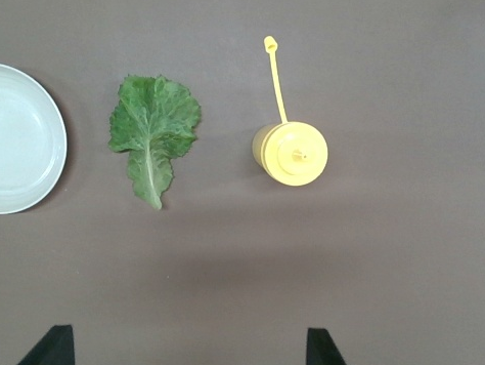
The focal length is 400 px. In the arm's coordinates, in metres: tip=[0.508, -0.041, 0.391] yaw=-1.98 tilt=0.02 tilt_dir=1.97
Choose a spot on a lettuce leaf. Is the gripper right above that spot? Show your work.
Lettuce leaf: pixel (155, 117)
Where the gripper would land: (214, 199)
Gap right in the image ≈ -0.077 m
Gap up in the image ≈ 0.113 m
Image right, in the arm's axes = (cos(yaw), sin(yaw)) = (cos(-1.98), sin(-1.98)) = (-0.398, -0.917)
Image up, in the arm's axes = (-sin(yaw), cos(yaw)) = (0.917, -0.398)
Move = gap right × image right + gap up × image up = -0.077 × (-0.398, -0.917) + 0.113 × (0.917, -0.398) = (0.134, 0.026) m
Target = tip + move = (0.508, -0.041) + (0.134, 0.026) = (0.642, -0.015) m
Distance to move = √(0.134² + 0.026²) = 0.136 m
Lined up (within 0.02 m)? 0.136 ≥ 0.02, so no
